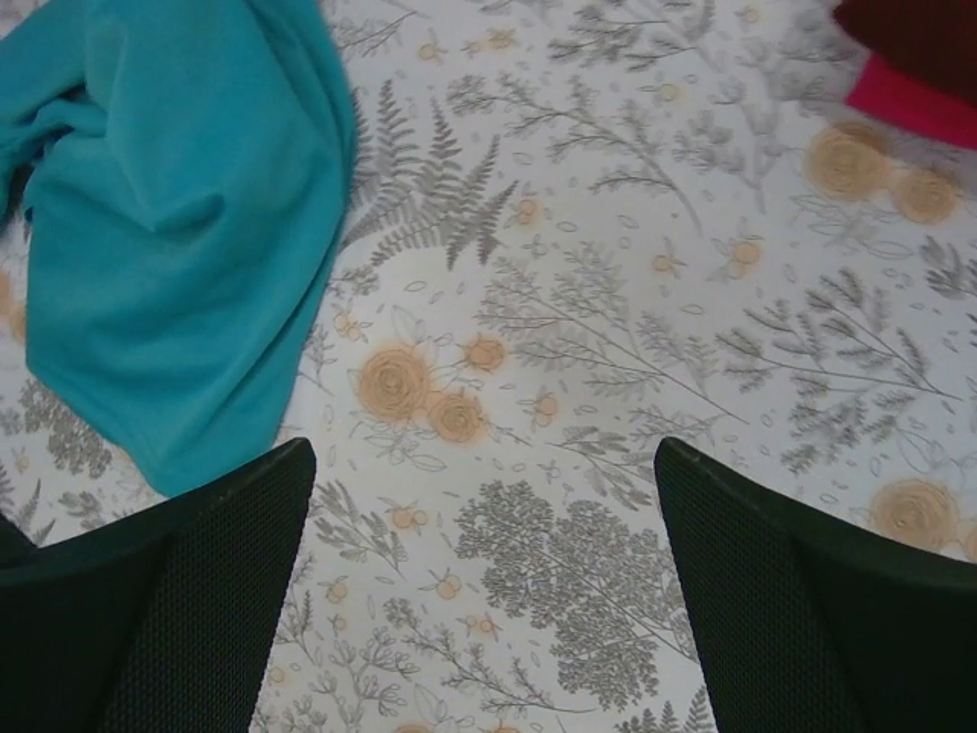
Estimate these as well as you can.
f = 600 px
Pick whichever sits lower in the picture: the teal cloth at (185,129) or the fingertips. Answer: the fingertips
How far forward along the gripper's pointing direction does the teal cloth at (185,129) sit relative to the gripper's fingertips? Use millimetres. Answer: approx. 197 millimetres
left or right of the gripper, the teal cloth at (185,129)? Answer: left
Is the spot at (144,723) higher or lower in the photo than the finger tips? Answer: lower
